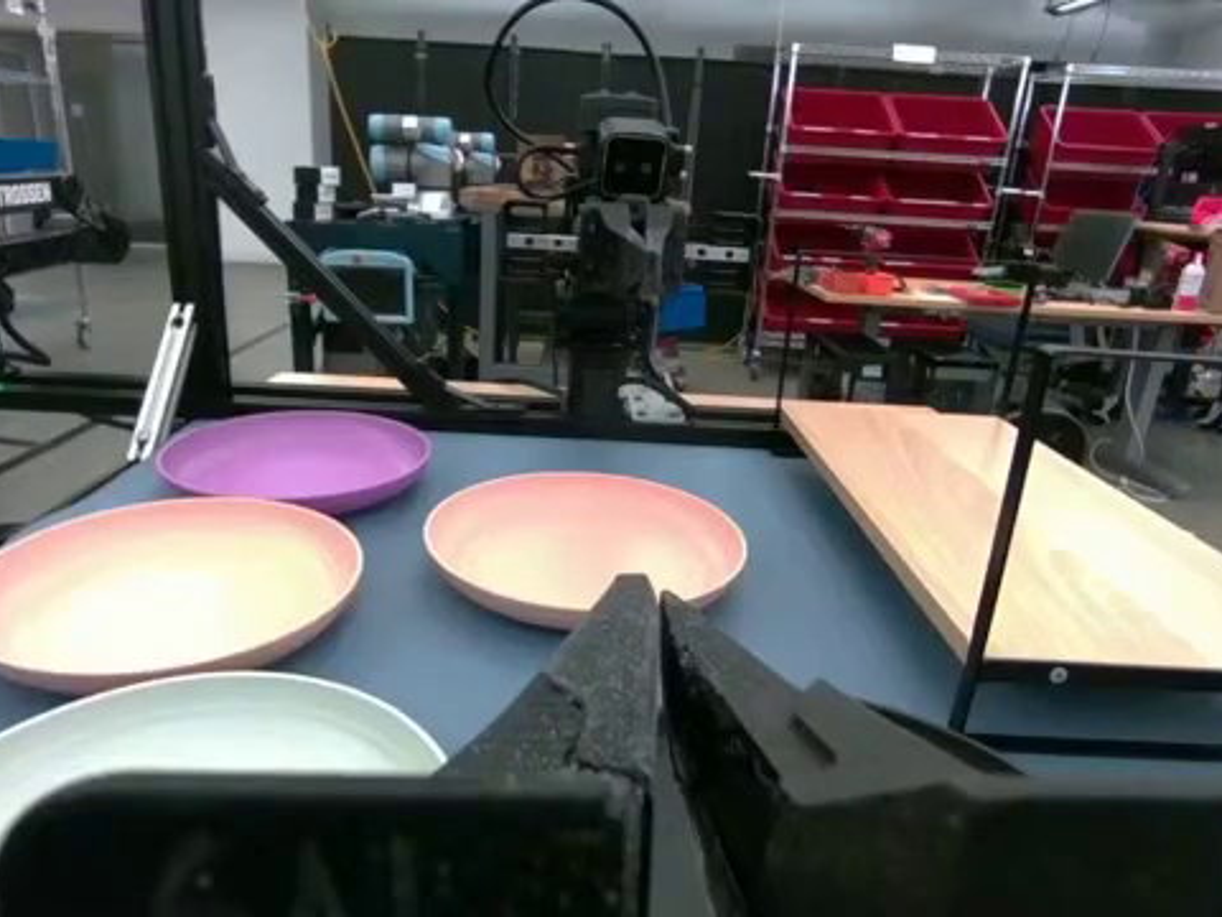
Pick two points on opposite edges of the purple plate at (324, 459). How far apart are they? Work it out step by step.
True span ≈ 19.1 cm
Opposite edges: (161, 452), (423, 468)
Apparent span = √((423 − 161)² + (468 − 452)²) = 262 px
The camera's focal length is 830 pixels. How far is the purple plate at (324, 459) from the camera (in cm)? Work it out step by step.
Distance from the camera = focal length × true span ÷ apparent span = 830 × 19.1 ÷ 262 = 60.5 cm
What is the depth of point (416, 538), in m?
0.535
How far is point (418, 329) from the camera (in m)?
2.912
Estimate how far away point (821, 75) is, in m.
3.743
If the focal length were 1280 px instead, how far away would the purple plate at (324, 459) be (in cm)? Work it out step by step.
Distance from the camera = focal length × true span ÷ apparent span = 1280 × 19.1 ÷ 262 = 93.3 cm
